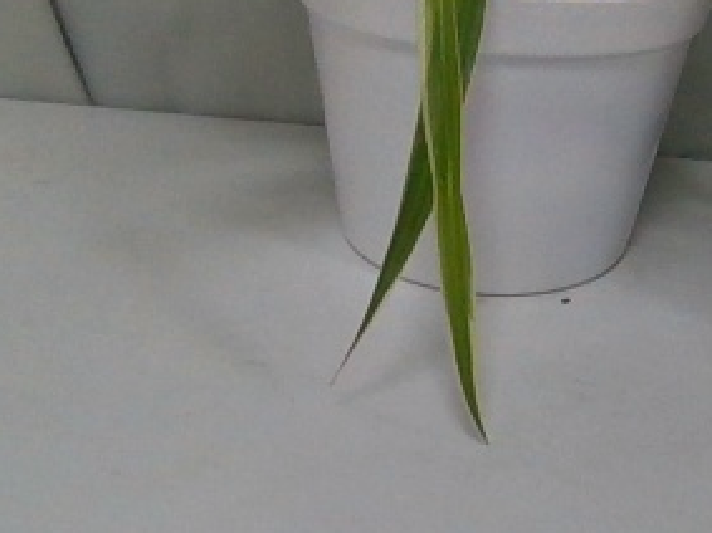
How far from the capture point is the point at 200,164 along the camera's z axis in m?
0.590

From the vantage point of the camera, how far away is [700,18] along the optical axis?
0.404 meters

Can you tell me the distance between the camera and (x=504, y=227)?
42.6cm

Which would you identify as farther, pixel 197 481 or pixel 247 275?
pixel 247 275

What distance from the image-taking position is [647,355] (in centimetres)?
40.7

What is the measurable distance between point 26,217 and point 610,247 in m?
0.288

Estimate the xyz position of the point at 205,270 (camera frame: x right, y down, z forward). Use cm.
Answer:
(-6.8, 0.3, 47.8)

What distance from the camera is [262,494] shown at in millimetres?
333

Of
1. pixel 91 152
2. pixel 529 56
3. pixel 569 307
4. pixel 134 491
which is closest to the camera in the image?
pixel 134 491

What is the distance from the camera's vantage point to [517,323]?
0.431m

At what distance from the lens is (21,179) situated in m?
0.569

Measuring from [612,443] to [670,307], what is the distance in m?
0.110

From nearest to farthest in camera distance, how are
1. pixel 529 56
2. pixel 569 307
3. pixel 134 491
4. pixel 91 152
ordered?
pixel 134 491
pixel 529 56
pixel 569 307
pixel 91 152

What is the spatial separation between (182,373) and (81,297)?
8.0cm

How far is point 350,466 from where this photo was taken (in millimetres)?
345

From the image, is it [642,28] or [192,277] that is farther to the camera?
[192,277]

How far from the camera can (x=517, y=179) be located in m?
0.411

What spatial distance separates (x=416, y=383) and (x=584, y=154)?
117 mm

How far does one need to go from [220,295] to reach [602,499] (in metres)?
0.202

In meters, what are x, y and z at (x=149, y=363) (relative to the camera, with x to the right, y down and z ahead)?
(-0.080, 0.039, 0.406)

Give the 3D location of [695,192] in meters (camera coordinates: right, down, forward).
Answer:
(0.190, -0.042, 0.553)

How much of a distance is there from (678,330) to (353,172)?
0.158 metres

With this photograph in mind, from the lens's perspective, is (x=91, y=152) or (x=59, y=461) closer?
(x=59, y=461)
